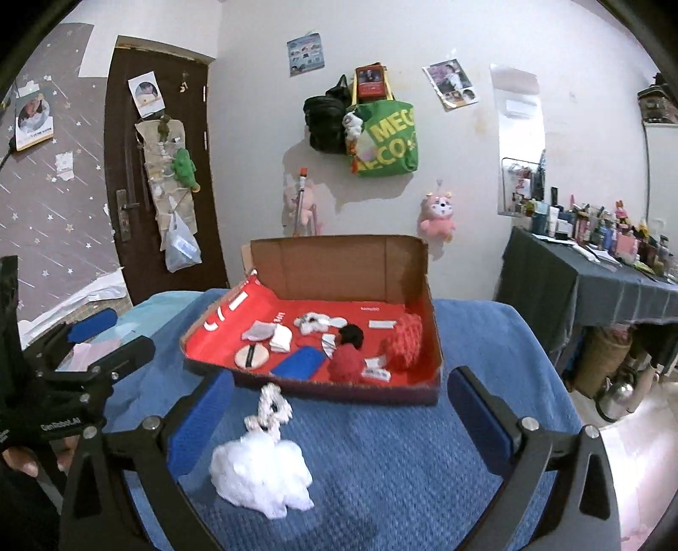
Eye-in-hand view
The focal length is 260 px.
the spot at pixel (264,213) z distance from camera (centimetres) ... 150
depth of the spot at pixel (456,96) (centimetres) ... 93
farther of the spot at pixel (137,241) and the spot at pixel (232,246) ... spot at pixel (232,246)
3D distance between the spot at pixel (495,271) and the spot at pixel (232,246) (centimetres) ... 168
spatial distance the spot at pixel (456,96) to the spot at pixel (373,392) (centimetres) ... 140
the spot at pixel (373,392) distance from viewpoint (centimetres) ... 27
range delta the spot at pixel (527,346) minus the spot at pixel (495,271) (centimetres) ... -93
